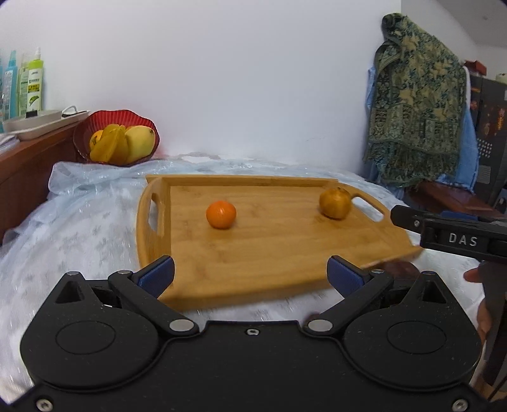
1. Which is nearer to us in this shot, the brownish round fruit at <335, 202> or the small orange at <221, 214>?
the small orange
2. Does the width of the brownish round fruit at <335, 202> exceed 8.8 centimeters?
no
